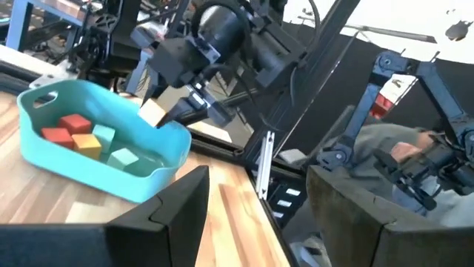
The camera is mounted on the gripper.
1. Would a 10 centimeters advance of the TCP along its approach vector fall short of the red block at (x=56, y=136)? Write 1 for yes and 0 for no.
1
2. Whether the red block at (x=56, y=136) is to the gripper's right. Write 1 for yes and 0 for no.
0
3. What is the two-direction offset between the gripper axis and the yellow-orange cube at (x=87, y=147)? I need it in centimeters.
Left 21.9 centimeters, then down 7.2 centimeters
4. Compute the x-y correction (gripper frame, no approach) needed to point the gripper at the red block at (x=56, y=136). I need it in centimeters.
Left 25.3 centimeters, then down 5.3 centimeters
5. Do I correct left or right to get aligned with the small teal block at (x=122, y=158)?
Left
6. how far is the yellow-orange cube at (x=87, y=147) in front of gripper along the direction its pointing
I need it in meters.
0.206 meters
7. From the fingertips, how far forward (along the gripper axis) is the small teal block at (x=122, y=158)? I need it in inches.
8.5 inches
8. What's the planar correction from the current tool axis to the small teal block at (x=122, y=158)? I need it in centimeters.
Left 17.8 centimeters, then down 9.3 centimeters
